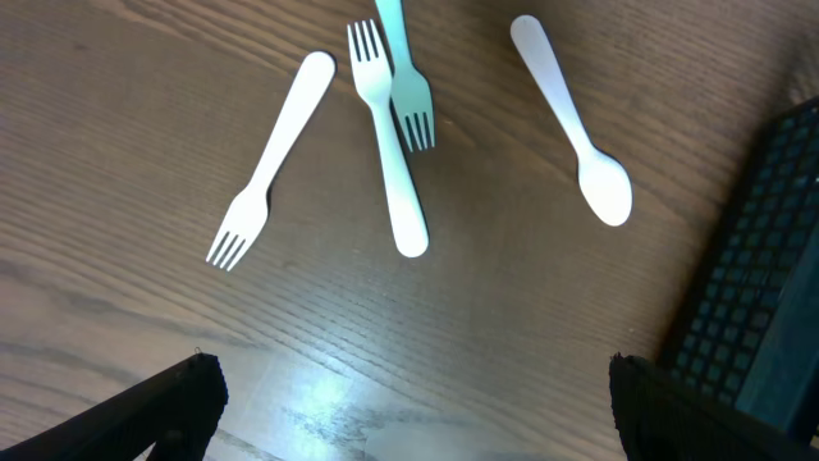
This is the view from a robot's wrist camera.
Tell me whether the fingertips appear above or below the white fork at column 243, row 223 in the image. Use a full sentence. The fingertips appear below the white fork at column 243, row 223 in the image.
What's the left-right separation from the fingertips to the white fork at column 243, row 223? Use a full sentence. The lateral move that lines the hand up with the white fork at column 243, row 223 is 0.116m left.
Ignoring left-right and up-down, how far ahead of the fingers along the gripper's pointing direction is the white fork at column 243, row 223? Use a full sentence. Measured along the approach axis, the fingertips are short of the white fork at column 243, row 223 by 0.186m.
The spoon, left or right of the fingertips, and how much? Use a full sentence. The left-right offset of the spoon with respect to the end effector is 0.133m right.
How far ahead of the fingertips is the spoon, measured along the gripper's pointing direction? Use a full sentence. The axial distance from the jaws to the spoon is 0.202m.
